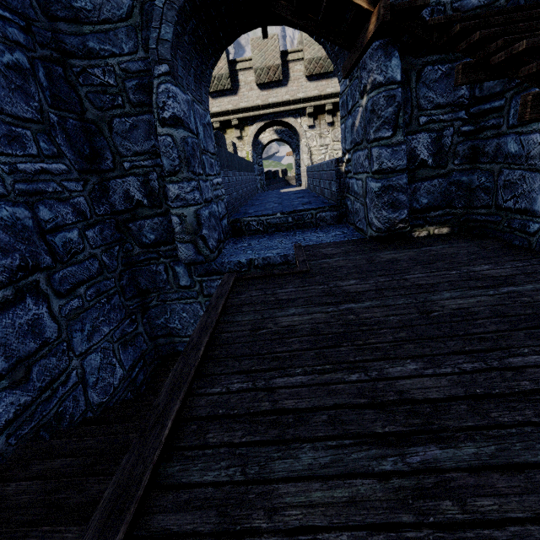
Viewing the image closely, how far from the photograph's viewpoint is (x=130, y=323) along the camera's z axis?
4.84 m

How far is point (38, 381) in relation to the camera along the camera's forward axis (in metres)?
3.04

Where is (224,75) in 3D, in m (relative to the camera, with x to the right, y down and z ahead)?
(-2.21, -9.54, 13.24)

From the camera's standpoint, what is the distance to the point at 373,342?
6.85 feet

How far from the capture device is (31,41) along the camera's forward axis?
11.4ft

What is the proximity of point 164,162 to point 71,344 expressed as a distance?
9.40ft

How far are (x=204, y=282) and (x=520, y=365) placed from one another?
4363 mm

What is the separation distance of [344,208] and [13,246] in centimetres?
581

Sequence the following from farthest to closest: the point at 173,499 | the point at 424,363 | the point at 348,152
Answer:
the point at 348,152
the point at 424,363
the point at 173,499

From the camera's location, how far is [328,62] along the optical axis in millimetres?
12992

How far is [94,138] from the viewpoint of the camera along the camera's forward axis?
419 centimetres

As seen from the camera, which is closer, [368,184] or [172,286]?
[368,184]

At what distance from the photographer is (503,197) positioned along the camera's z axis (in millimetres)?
3758

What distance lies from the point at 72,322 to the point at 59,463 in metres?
1.94

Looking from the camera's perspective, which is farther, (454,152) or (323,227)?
(323,227)

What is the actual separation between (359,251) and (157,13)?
4364 mm

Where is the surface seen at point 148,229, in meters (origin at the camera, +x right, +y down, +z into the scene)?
(-2.14, -0.70, 4.73)

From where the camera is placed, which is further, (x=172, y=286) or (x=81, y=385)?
(x=172, y=286)

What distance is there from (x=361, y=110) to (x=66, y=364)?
18.5 ft

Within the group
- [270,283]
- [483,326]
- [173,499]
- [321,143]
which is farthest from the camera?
[321,143]

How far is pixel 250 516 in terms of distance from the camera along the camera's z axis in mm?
1115

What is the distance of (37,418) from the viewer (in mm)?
2980

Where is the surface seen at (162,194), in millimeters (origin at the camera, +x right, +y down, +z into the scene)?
(-1802, -1265, 4523)
